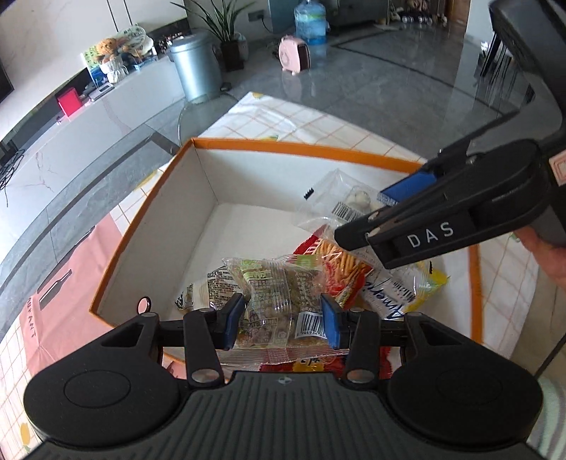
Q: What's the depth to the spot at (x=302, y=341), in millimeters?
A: 130 mm.
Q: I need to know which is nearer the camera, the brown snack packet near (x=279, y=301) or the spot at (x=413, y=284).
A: The brown snack packet near (x=279, y=301).
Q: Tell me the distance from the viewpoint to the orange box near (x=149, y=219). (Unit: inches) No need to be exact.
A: 9 in.
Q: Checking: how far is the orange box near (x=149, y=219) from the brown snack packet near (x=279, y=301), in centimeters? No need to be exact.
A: 17 cm.
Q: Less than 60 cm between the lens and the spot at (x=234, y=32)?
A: No.
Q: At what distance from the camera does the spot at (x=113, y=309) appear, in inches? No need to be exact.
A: 8 in.
